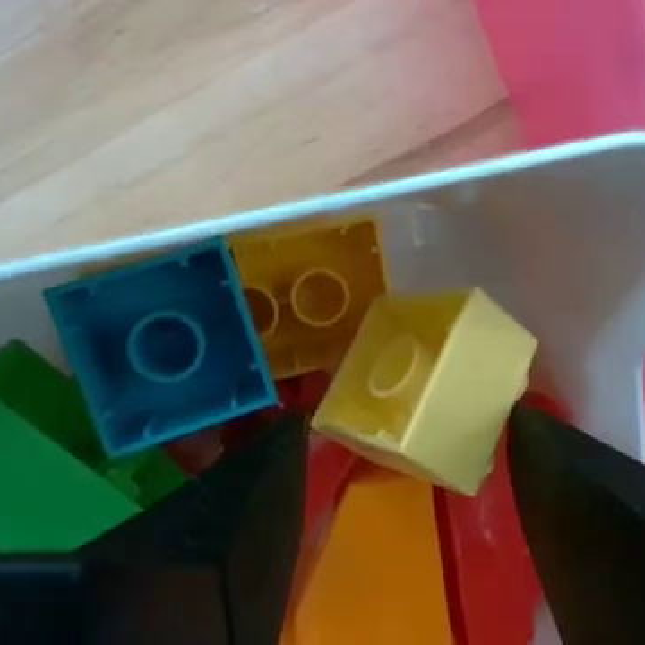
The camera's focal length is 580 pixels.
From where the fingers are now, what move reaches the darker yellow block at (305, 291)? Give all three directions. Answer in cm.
Left by 2.2 centimetres, then up by 1.9 centimetres, then forward by 2.8 centimetres

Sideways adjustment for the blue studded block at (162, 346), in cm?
Left by 4.7 centimetres

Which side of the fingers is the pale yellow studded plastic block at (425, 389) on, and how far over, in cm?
Right by 0.1 centimetres

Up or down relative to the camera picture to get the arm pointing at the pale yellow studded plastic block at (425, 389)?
Up

